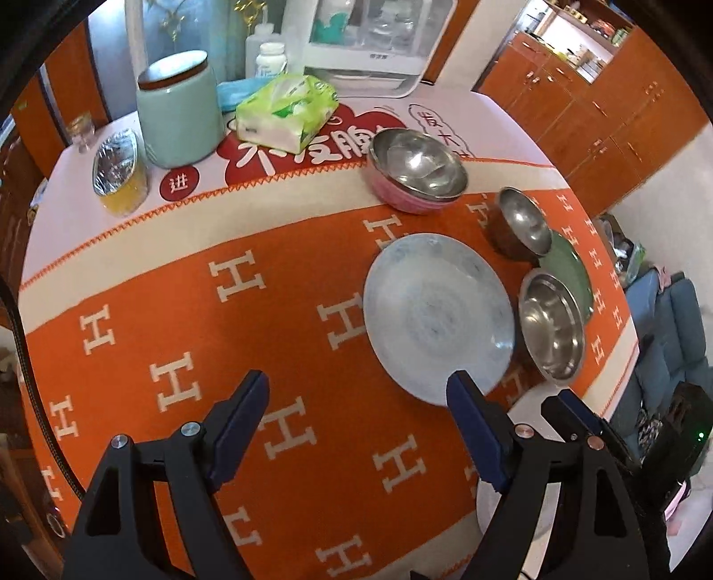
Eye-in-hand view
The depth at the point at [222, 96] is 280mm.
The distance between the lens and the point at [513, 263] is 350mm.
From where the picture was taken, the point at [349, 242] is about 290mm away.
Comparing the point at [126, 238] with the point at [226, 431], the nearer to the camera is the point at [226, 431].
The z-distance from the camera to the point at [453, 300] is 291mm.
Relative to the camera, the point at [206, 89] sits at a depth of 204mm.
The actual distance between the point at [453, 300] and the point at [226, 431] is close to 268mm.
